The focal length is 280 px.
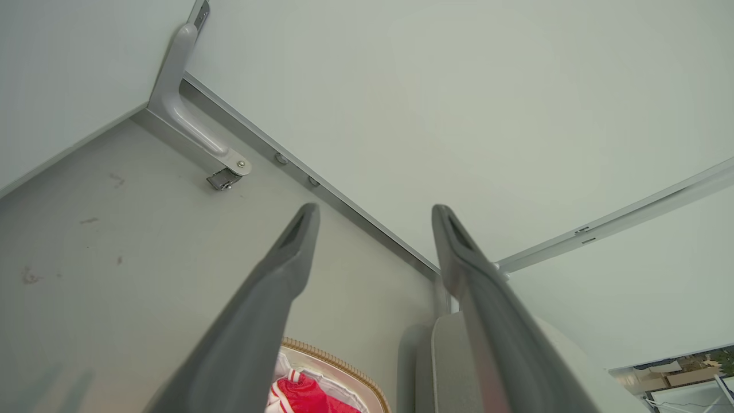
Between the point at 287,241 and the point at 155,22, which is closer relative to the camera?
the point at 287,241

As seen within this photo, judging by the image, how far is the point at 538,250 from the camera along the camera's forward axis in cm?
79.2

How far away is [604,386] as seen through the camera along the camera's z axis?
0.595 metres

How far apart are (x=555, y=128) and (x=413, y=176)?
0.304 m

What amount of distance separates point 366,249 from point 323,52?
20.55 inches

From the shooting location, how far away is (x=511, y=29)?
17.72 inches

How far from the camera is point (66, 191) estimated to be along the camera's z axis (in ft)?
1.297

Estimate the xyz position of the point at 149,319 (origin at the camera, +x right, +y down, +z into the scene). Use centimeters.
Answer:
(-32.0, 18.0, 39.5)

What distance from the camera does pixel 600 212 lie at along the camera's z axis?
67.9cm

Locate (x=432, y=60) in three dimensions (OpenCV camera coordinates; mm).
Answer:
(117, -245, 497)

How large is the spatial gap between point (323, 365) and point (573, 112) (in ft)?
2.076

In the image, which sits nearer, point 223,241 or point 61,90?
point 61,90

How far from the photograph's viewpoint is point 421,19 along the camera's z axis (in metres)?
0.457

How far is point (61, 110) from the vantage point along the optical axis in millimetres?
297

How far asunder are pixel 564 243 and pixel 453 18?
26.08 inches

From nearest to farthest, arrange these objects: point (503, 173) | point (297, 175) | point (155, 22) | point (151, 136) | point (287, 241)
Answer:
point (287, 241) → point (155, 22) → point (151, 136) → point (503, 173) → point (297, 175)

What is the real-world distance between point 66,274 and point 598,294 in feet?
4.251

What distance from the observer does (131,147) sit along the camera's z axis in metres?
0.493

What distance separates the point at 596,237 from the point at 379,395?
69.4 cm

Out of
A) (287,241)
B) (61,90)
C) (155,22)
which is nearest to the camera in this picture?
(287,241)

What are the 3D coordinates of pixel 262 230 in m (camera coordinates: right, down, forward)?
(-0.227, 0.073, 0.602)

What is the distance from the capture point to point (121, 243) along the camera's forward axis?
1.364ft

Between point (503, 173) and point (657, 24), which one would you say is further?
point (503, 173)
